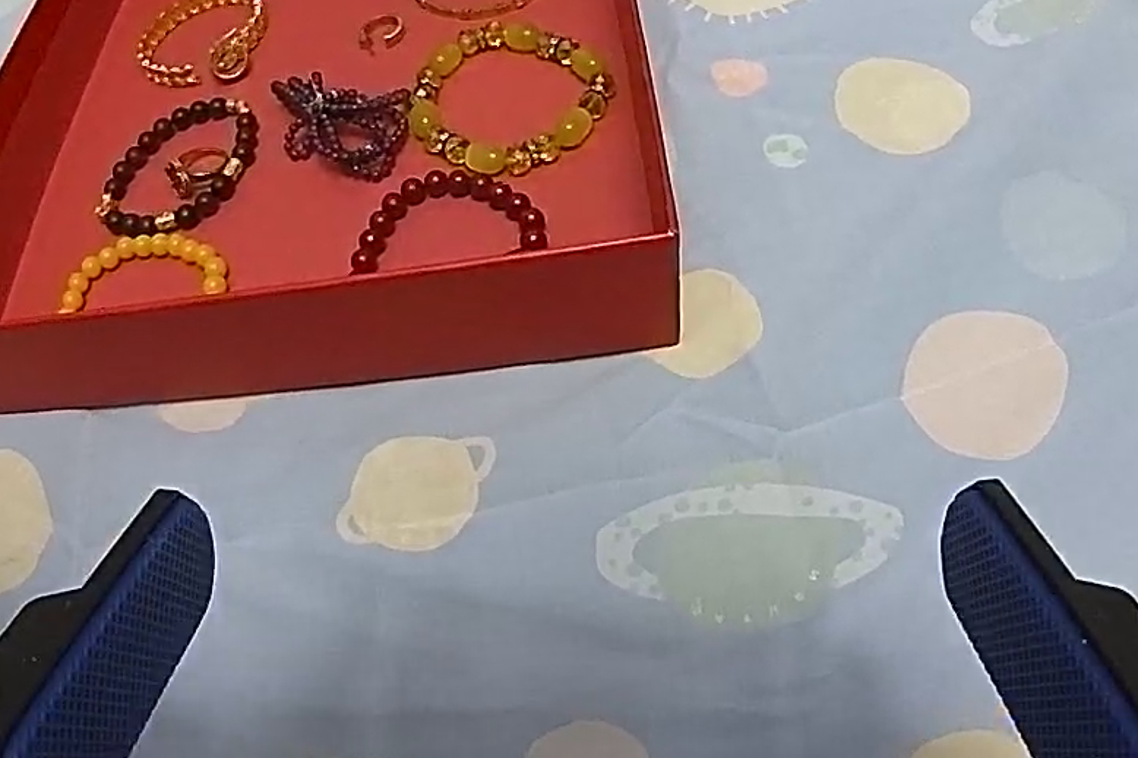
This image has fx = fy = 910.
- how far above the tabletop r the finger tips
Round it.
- To bring its tips level with the tabletop, the hand must descend 3 inches.
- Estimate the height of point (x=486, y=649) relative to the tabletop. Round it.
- Relative to the tabletop, the height of point (x=486, y=649) is 0 inches.
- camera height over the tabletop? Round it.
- The lens's height over the tabletop is 8 inches.
